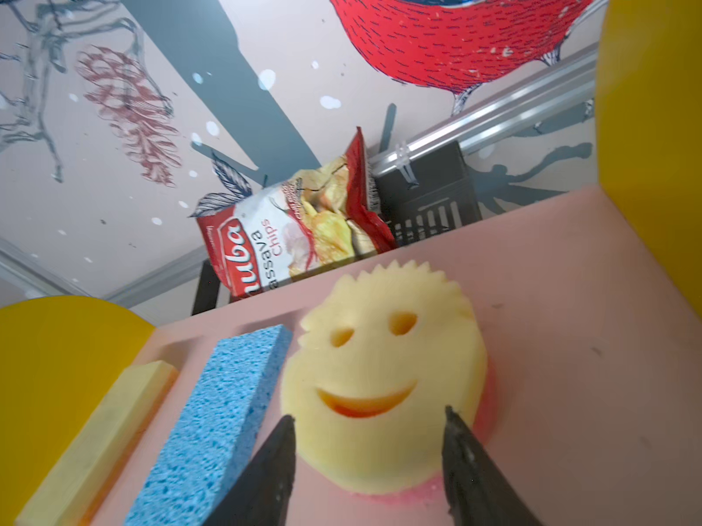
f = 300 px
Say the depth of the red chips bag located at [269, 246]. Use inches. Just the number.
14.1

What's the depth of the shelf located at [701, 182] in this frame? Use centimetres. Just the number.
8.9

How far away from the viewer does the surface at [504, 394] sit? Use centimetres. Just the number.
13.0

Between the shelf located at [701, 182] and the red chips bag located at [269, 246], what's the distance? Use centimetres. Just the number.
34.2

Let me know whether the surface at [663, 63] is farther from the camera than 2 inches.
Yes

